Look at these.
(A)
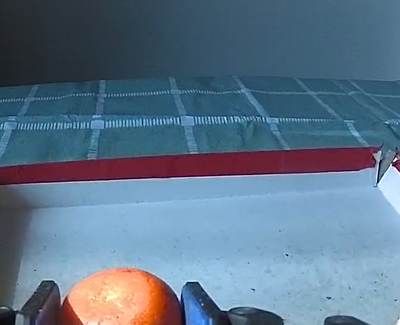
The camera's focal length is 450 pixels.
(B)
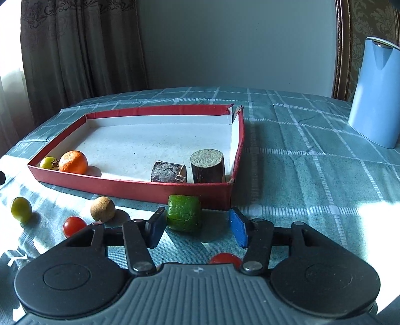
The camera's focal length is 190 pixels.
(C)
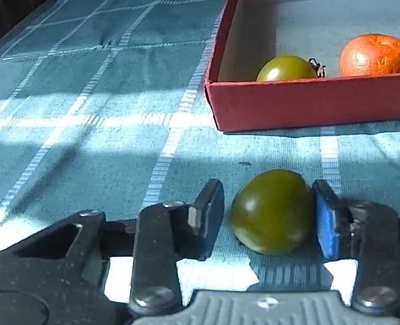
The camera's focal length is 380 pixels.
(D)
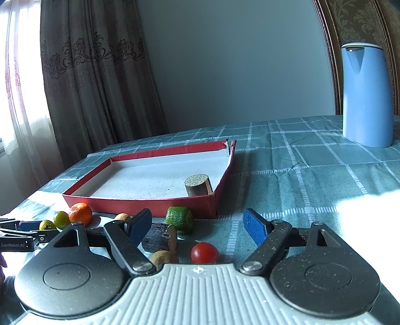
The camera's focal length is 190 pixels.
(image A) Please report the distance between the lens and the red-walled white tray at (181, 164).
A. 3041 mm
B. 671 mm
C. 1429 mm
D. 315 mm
D.
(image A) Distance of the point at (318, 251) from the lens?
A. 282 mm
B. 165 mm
A.
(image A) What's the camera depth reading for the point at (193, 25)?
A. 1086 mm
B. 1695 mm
A.
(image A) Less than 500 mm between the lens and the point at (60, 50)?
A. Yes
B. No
B.
